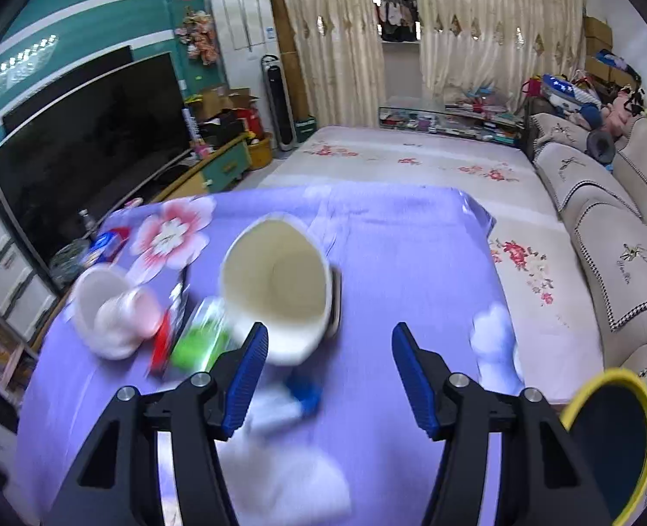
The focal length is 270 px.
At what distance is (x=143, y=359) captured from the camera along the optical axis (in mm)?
212

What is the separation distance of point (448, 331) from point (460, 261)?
7.8 cm

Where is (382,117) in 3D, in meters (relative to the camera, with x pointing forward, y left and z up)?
(2.100, -0.521, 1.311)

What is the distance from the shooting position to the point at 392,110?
2068mm

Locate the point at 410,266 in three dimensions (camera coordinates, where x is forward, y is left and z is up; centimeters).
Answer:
(24.3, -8.2, -0.3)

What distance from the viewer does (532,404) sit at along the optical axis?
0.053 metres

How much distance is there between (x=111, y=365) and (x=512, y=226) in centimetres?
139.6

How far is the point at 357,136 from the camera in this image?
1992 mm

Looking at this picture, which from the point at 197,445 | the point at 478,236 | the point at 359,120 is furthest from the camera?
the point at 359,120

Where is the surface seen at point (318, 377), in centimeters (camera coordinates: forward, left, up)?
(18.8, 0.4, -8.7)

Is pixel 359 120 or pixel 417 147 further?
pixel 359 120

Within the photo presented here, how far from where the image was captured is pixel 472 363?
0.567 feet

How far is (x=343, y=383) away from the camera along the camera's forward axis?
18.2cm

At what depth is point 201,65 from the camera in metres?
1.676

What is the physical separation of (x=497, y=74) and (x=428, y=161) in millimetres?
1383

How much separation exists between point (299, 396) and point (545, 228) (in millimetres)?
1379

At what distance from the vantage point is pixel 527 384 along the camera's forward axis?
21.18 inches

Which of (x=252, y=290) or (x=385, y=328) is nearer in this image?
(x=252, y=290)

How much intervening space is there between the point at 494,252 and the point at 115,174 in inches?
83.26

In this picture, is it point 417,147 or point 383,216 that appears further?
point 417,147

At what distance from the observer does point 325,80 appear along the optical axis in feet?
7.196

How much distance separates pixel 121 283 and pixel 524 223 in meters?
1.430

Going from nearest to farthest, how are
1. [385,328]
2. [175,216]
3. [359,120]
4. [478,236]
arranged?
[385,328], [478,236], [175,216], [359,120]
